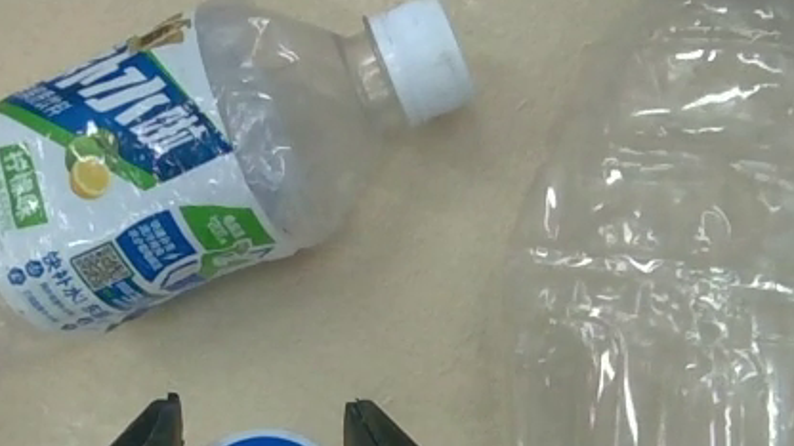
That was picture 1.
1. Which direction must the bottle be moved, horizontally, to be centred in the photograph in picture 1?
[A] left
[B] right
[B] right
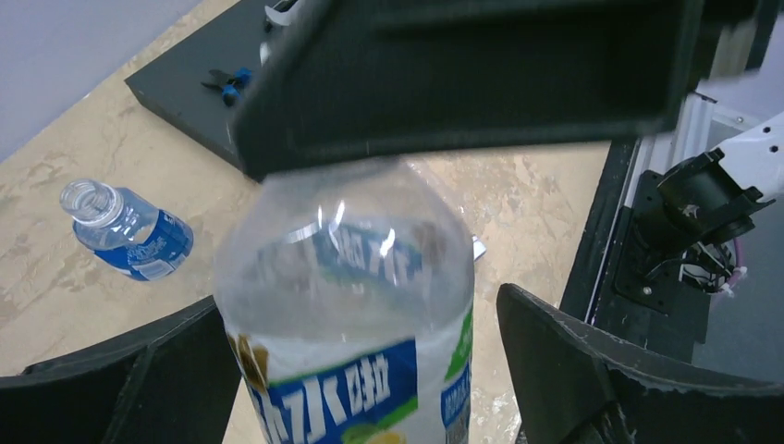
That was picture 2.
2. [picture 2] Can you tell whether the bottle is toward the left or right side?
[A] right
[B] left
[B] left
